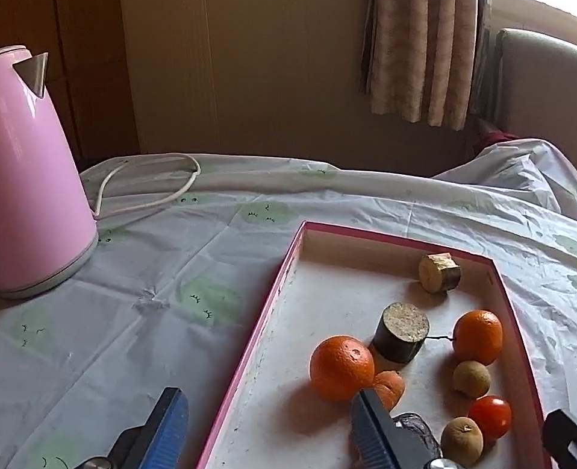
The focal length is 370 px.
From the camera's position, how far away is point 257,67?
1322 millimetres

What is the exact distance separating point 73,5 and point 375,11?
1080mm

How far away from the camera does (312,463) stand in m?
0.17

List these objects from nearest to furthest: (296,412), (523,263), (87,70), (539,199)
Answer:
(296,412)
(523,263)
(539,199)
(87,70)

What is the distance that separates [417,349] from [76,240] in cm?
31.9

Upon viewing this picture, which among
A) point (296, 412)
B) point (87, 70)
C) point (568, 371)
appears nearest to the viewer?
point (296, 412)

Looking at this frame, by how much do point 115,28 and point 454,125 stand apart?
1.39 m

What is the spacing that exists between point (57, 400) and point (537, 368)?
36.2cm

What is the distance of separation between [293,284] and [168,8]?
1.49 meters

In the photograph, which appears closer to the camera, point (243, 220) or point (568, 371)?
point (568, 371)

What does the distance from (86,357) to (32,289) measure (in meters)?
0.12

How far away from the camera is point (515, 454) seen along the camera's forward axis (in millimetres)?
168

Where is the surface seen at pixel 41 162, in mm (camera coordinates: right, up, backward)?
(-219, 75, -278)

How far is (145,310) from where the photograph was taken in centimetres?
27.8

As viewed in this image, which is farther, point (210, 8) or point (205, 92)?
point (205, 92)

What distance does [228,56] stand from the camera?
1.33 meters

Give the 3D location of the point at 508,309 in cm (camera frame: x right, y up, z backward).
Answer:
(17.6, -5.3, -25.4)

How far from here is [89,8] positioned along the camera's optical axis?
1132 millimetres

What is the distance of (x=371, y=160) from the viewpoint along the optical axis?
133.7 centimetres

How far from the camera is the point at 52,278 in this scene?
0.30 metres

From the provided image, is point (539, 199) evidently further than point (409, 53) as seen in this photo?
No

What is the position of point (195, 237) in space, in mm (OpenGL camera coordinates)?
(-95, -2, -371)

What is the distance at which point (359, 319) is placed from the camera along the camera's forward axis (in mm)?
271
